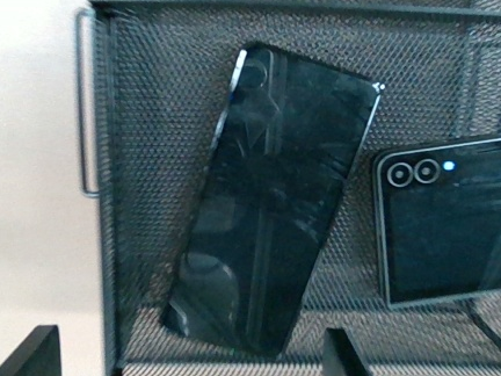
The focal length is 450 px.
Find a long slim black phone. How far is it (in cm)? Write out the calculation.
Position in the image: (271, 197)
Endpoints: (220, 345), (315, 62)
Span in the image = sqrt((315 - 220)**2 + (345 - 62)**2) = 299 px
Actual span ~ 15.3 cm
Distance = focal length * actual span / span in the image = 450 * 15.3 / 299 = 23.0 cm
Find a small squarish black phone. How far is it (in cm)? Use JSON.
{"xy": [450, 222], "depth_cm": 22.4}
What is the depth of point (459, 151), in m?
0.217
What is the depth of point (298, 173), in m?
0.218
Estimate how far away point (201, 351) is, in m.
0.263
